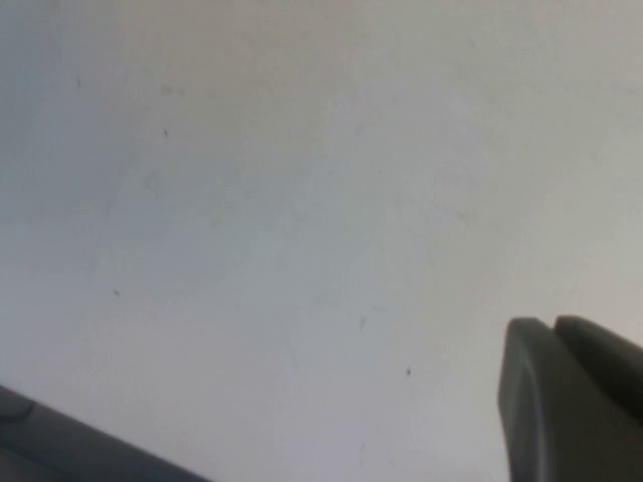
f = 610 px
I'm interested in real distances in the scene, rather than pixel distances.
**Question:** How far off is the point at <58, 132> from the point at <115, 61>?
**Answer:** Roughly 4.9 centimetres

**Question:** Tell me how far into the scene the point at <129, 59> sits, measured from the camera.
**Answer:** Roughly 33.5 centimetres

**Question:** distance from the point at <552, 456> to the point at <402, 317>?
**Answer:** Roughly 26.0 centimetres

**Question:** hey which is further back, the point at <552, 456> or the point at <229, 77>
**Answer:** The point at <229, 77>

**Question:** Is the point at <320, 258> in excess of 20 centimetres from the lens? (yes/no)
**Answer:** Yes

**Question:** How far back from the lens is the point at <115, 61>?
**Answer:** Roughly 33.6 centimetres

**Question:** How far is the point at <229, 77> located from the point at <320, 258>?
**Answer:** Roughly 11.1 centimetres

